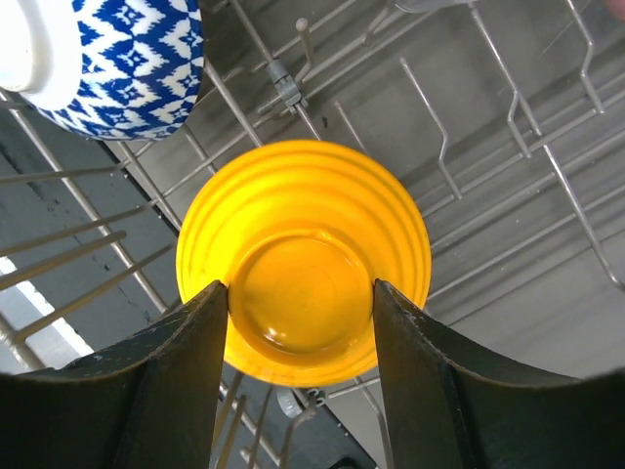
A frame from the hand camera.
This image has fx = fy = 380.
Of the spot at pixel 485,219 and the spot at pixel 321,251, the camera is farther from the spot at pixel 485,219.
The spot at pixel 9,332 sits 0.123 m from the camera.
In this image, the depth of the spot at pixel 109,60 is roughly 0.152 m.
